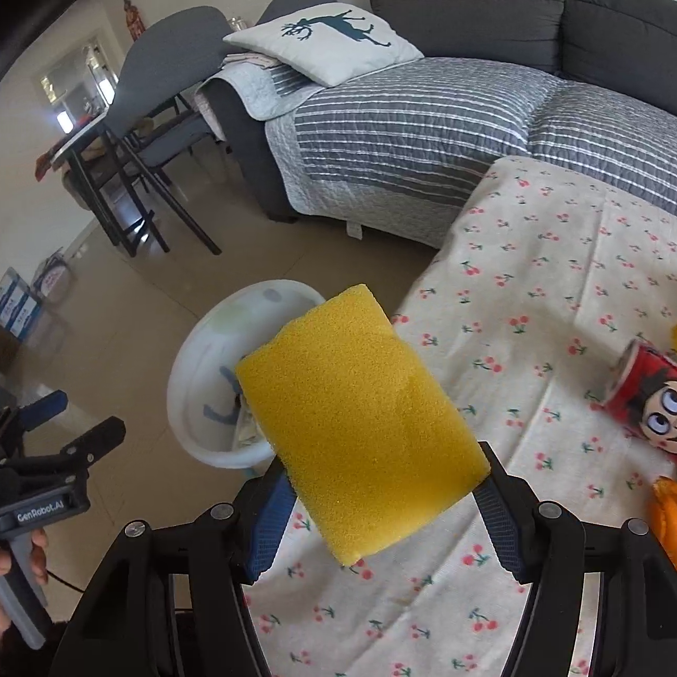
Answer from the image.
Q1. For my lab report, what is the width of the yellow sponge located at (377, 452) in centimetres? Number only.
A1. 5.6

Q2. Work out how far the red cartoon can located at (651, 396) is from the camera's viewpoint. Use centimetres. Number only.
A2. 13.1

